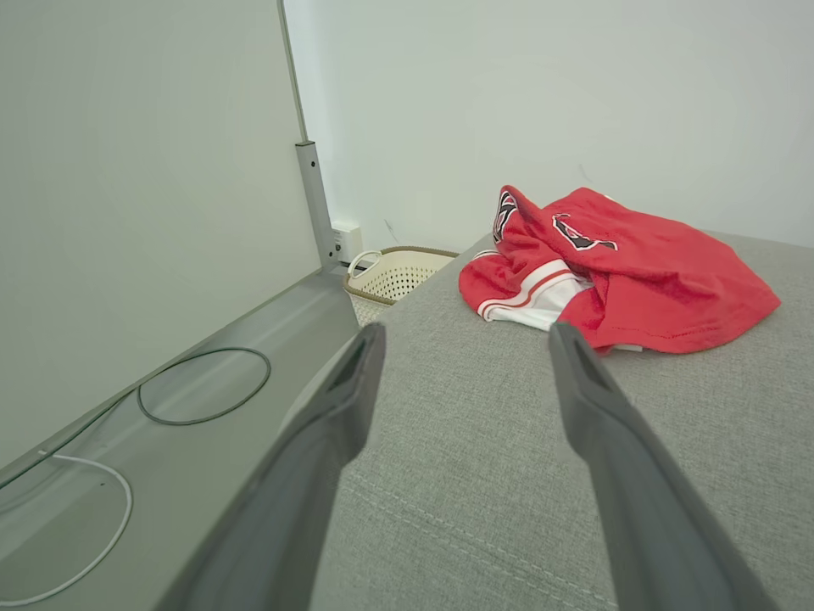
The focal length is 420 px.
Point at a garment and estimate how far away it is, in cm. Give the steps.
Pixel: (624, 271)
Endpoints: (494, 242), (764, 318)
Apparent size = √((764 − 494)² + (318 − 242)²) = 280 px
Actual size ≈ 21.1 cm
Distance = focal length × actual size / apparent size = 420 × 21.1 / 280 = 31.6 cm
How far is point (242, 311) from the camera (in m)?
0.83
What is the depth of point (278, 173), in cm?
84.7
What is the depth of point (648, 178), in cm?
66.0
